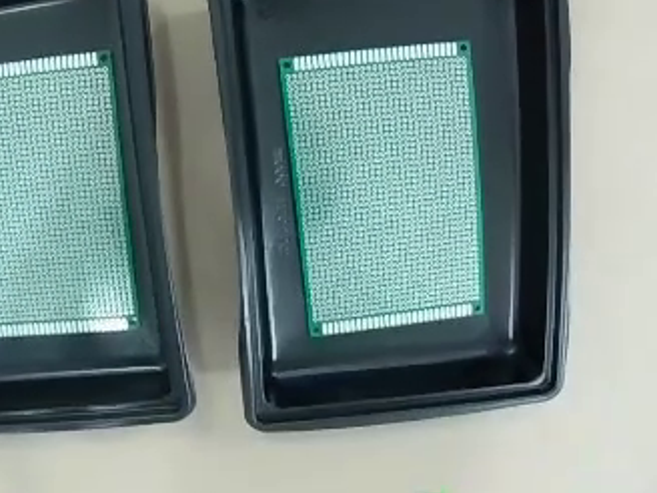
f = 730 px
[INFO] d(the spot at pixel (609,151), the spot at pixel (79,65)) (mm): 233
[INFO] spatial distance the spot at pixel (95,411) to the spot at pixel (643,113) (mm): 277
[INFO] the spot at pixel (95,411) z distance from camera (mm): 282
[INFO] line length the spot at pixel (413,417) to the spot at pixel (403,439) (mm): 39
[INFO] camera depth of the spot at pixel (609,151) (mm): 312
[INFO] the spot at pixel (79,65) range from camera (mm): 272
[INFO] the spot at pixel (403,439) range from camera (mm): 336
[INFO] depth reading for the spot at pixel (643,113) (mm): 309
